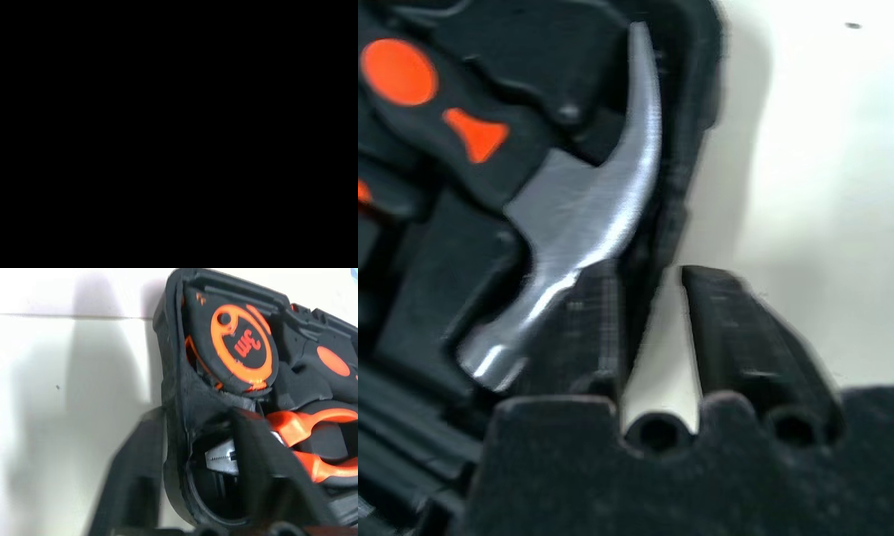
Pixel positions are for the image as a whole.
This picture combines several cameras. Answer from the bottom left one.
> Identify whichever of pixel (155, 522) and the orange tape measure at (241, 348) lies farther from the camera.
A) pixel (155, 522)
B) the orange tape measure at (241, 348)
B)
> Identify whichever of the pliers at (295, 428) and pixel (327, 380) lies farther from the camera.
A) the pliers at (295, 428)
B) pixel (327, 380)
B)
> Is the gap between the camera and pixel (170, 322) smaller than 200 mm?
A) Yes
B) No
A)
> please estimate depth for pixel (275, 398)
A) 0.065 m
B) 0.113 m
B)
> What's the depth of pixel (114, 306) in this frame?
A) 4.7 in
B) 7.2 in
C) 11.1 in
A)
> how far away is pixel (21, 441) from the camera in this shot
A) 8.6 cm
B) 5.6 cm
A)
